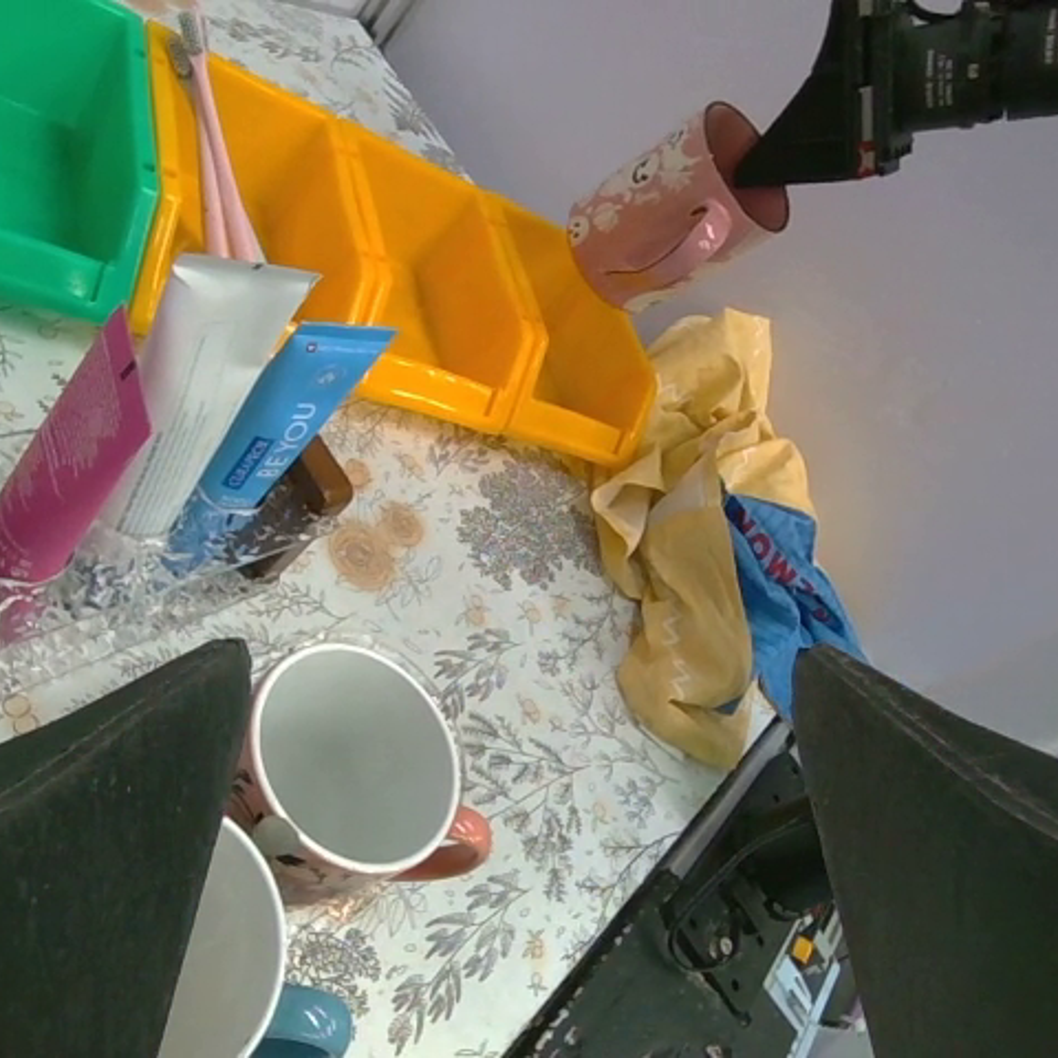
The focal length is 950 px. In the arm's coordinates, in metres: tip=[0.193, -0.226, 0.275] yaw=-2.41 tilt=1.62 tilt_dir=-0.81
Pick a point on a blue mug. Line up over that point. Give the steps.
Blue mug: pixel (241, 1015)
Where the gripper would land: (8, 1042)
Gap right in the picture: about 0.036 m
Gap up in the picture: about -0.007 m, after correcting for the viewing angle (in raw pixels, the point is above the landing spot)
Picture right, in the arm's axes = (cos(yaw), sin(yaw)) = (cos(-2.41), sin(-2.41)) = (-0.744, -0.668)
Picture up, in the arm's axes = (-sin(yaw), cos(yaw)) = (0.668, -0.744)
Move = gap right * picture right + gap up * picture up = 0.036 * (-0.744, -0.668) + (-0.007) * (0.668, -0.744) = (-0.031, -0.019) m
Goal = tip + move = (0.193, -0.226) + (-0.031, -0.019) = (0.162, -0.245) m
Distance to move = sqrt((-0.031)^2 + (-0.019)^2) = 0.036 m
Lined up already (within 0.02 m)? 0.036 >= 0.02, so no
